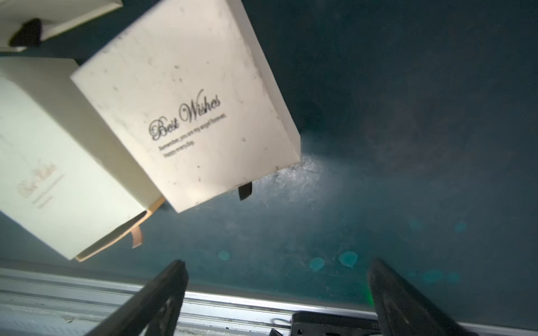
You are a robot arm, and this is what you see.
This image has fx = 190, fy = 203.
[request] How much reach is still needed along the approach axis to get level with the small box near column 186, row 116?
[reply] 18 millimetres
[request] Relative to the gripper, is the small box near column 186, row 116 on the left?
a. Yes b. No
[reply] a. Yes
